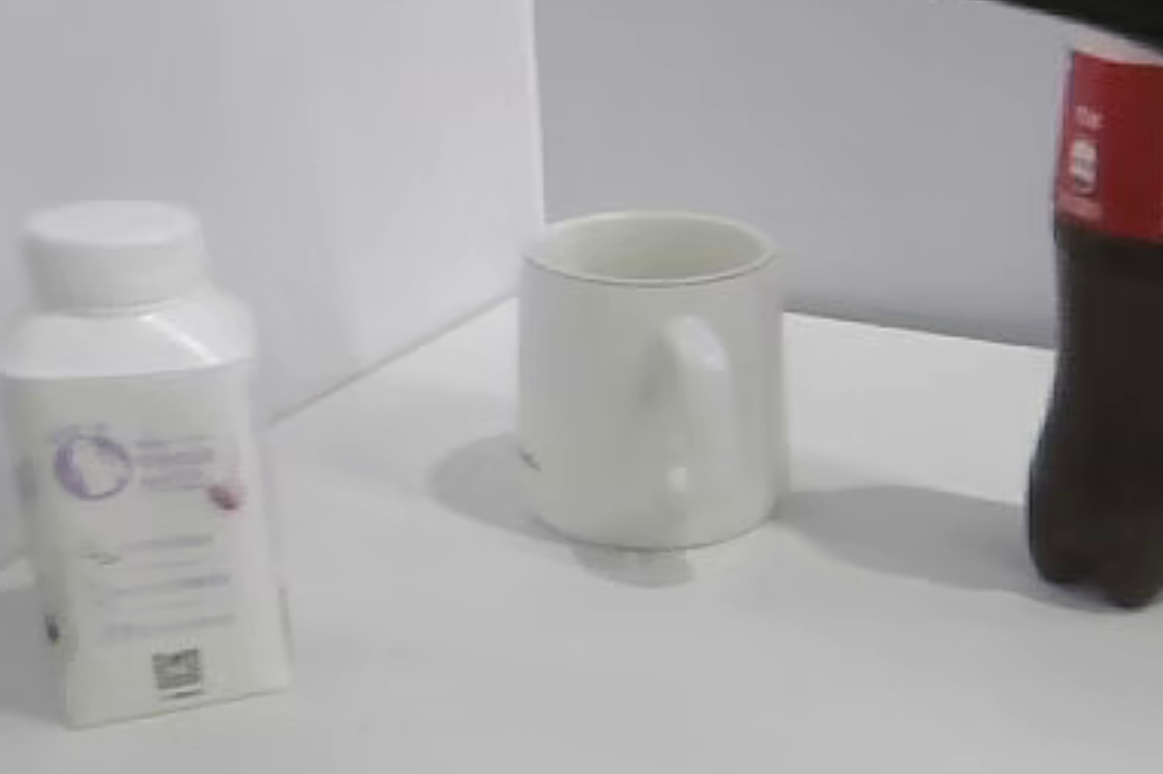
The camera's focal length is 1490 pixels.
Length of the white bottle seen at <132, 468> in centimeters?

12.8 cm

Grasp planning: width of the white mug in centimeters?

8.5 cm

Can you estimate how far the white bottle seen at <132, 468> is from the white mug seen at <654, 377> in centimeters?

15.0 cm

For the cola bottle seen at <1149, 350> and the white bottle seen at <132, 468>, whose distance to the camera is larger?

The cola bottle

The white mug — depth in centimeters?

44.9 cm

